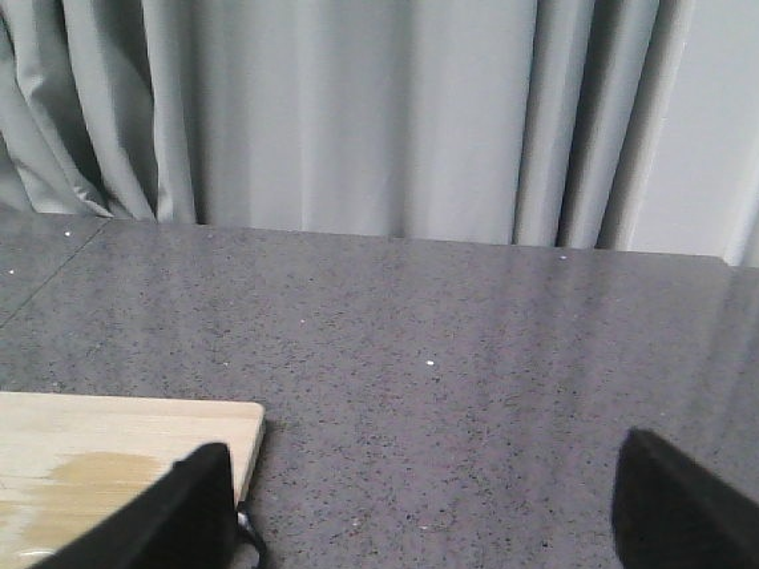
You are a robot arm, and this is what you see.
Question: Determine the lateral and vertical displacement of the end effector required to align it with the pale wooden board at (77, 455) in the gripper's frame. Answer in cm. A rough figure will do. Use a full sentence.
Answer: Aligning the claw with the pale wooden board at (77, 455) in the end effector's frame takes 19 centimetres left and 14 centimetres down.

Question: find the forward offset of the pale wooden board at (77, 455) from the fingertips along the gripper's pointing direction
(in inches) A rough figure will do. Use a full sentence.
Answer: The axial distance from the jaws to the pale wooden board at (77, 455) is 9 inches.

